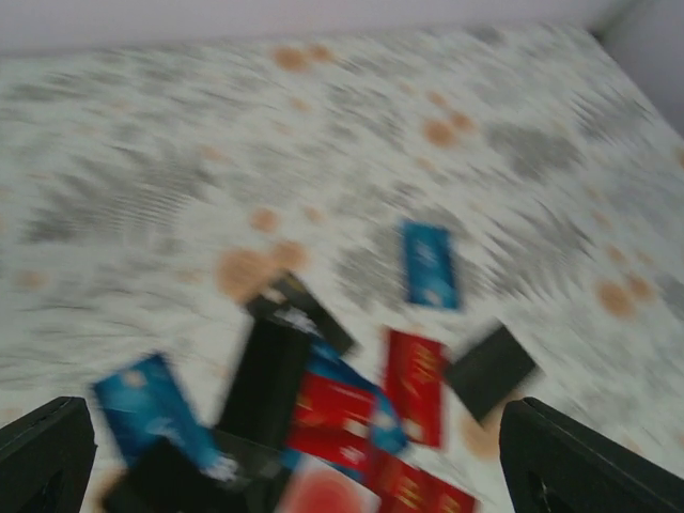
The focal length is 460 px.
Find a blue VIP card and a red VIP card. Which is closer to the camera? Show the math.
Blue VIP card: pixel (430, 283), depth: about 40.4 cm
Red VIP card: pixel (418, 360), depth: about 36.7 cm
Compare the depths: 36.7 < 40.4
Answer: red VIP card
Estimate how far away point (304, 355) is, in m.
0.34
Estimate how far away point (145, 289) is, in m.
0.34
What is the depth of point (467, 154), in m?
0.49
